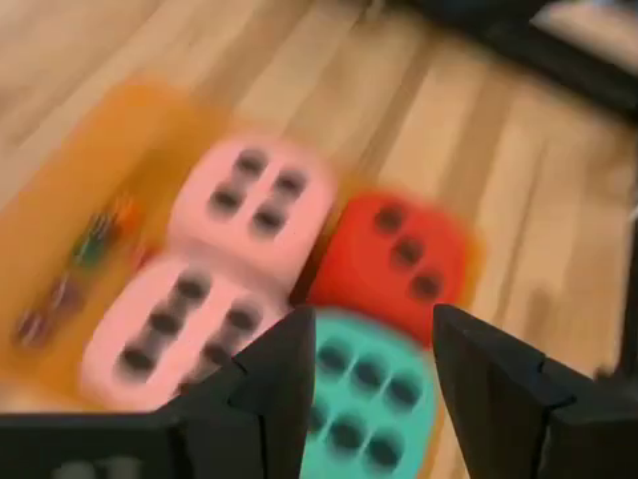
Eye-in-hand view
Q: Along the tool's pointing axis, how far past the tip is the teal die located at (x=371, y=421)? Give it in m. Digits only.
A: 0.064
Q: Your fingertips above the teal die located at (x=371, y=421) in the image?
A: yes
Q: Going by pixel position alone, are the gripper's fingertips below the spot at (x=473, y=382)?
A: no
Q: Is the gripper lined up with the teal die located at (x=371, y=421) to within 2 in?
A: no
